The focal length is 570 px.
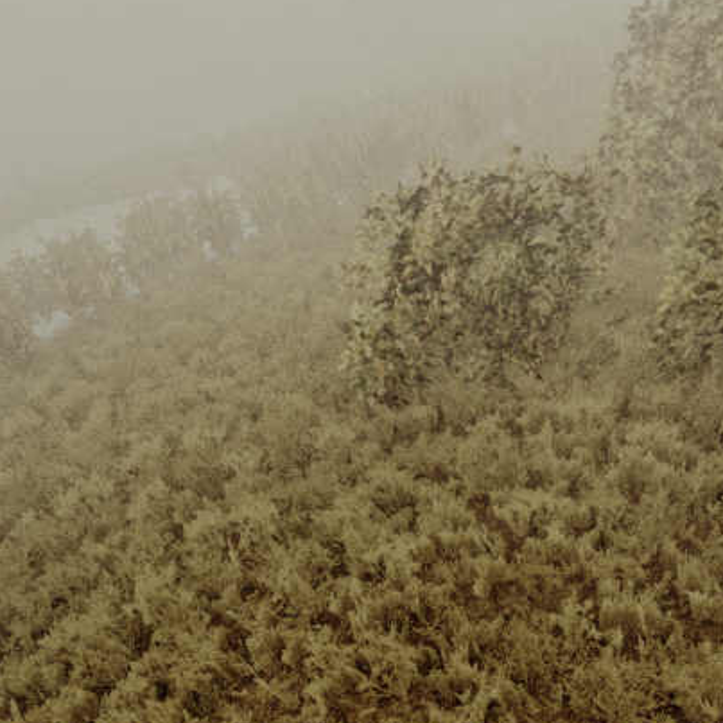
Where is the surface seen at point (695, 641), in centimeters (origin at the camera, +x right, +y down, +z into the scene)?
(246, 207, 396)

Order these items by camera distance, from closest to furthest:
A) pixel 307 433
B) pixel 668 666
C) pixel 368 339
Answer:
pixel 668 666 < pixel 368 339 < pixel 307 433

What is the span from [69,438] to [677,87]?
10.5 meters

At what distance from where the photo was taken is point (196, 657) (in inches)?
184

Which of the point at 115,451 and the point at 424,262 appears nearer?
the point at 424,262

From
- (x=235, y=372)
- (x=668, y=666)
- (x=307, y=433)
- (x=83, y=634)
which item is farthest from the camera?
(x=235, y=372)

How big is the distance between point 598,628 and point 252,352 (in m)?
6.85

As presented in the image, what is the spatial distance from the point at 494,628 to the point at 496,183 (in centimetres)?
507

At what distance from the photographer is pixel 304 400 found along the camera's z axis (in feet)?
23.7

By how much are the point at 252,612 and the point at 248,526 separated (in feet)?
2.73

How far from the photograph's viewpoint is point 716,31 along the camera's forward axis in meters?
8.18

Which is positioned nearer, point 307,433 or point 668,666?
point 668,666

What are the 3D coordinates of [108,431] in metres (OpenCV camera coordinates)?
(-3.73, 1.07, 8.46)

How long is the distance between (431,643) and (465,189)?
523 centimetres

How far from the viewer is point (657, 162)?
28.6 feet

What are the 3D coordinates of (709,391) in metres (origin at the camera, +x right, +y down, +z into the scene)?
(3.44, 0.33, 5.62)

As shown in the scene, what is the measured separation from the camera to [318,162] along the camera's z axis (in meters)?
17.9

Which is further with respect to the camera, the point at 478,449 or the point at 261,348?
the point at 261,348

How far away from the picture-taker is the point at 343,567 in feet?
17.0

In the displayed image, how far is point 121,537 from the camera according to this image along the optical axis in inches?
253

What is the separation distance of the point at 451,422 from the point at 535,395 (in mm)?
1038

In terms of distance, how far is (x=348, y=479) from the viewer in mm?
6632

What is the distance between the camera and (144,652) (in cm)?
472
